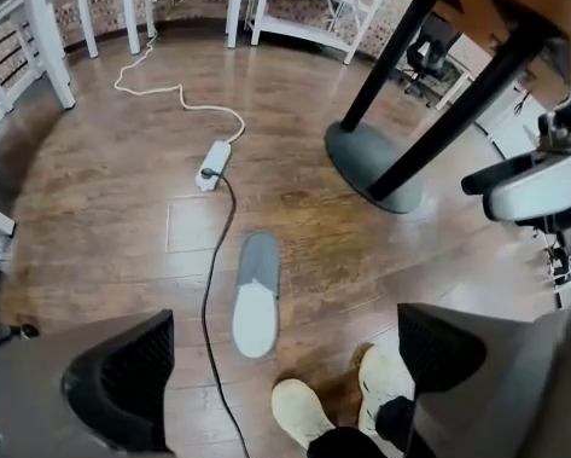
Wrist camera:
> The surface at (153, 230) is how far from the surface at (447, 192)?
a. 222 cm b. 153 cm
b
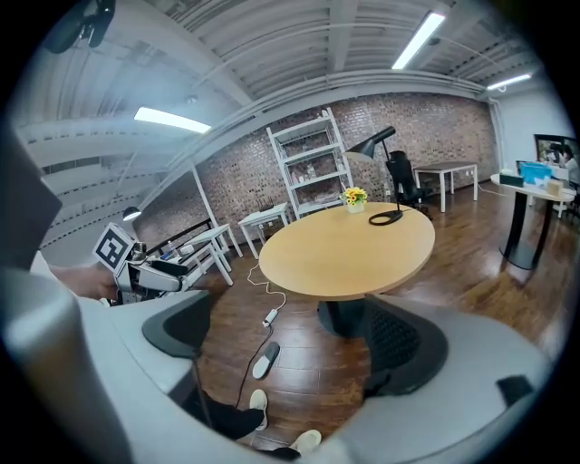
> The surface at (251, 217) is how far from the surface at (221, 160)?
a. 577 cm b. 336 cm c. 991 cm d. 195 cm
d
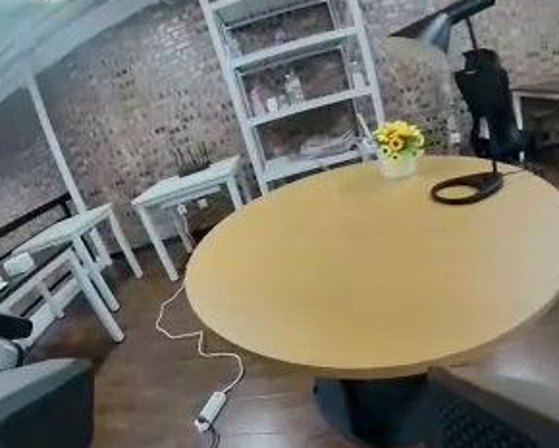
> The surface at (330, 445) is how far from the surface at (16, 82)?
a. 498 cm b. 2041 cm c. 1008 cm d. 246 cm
a
